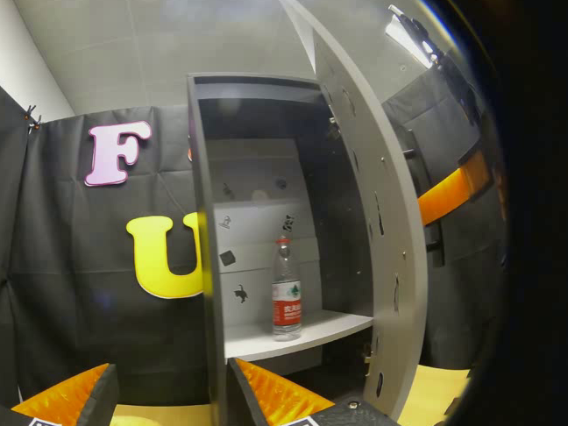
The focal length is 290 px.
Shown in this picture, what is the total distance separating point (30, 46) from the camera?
121.2 centimetres

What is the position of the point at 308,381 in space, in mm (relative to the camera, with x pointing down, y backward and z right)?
(534, -679, 128)

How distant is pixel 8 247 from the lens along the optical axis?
726mm

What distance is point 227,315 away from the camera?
698 mm

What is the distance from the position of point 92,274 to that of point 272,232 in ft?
2.156

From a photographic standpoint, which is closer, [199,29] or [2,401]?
[2,401]

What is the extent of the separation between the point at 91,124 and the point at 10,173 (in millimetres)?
490

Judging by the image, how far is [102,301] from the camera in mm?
771

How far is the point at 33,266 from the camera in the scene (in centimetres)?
72.3

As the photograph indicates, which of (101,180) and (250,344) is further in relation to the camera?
(101,180)

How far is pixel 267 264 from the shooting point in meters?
0.786

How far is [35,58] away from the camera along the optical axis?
1.333 meters

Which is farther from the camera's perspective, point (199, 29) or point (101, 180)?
point (199, 29)

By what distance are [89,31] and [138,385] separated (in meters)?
2.874

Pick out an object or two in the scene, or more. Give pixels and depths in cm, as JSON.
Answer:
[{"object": "shelf", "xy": [306, 332], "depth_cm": 57.1}]

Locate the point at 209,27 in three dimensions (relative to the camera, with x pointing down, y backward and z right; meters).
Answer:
(-1.830, -1.869, -0.420)

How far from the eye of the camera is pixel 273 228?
0.826m

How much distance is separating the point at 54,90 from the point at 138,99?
92.5 cm
